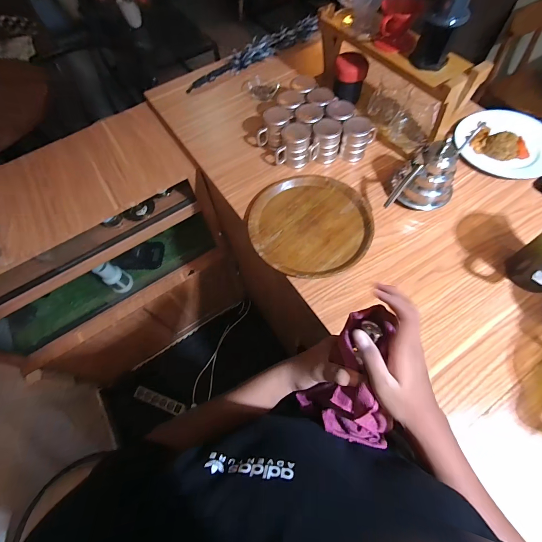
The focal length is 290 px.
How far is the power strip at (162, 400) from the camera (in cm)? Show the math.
Edges: (135, 390), (184, 411)
Real span ~ 27.5 cm
Span in pixels = sqrt((184 - 135)**2 + (411 - 390)**2) = 53 px
Distance = focal length * real span / span in pixels = 290 * 27.5 / 53 = 150.5 cm
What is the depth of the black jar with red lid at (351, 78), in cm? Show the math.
Edges: (354, 51), (354, 105)
Real span ~ 15.2 cm
Span in pixels = 105 - 51 = 54 px
Distance = focal length * real span / span in pixels = 290 * 15.2 / 54 = 81.6 cm
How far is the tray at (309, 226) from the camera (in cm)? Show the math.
Edges: (246, 225), (374, 225)
Real span ~ 31.1 cm
Span in pixels = 374 - 246 = 128 px
Distance = focal length * real span / span in pixels = 290 * 31.1 / 128 = 70.5 cm
